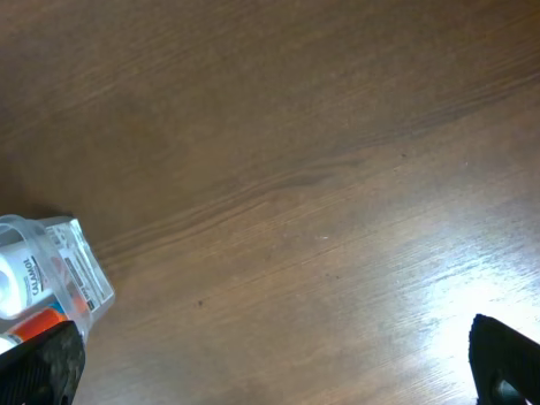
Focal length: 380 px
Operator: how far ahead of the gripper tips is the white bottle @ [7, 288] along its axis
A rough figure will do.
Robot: 18 cm.
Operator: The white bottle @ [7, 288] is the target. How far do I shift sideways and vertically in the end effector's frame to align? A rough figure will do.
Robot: 21 cm left; 12 cm down.
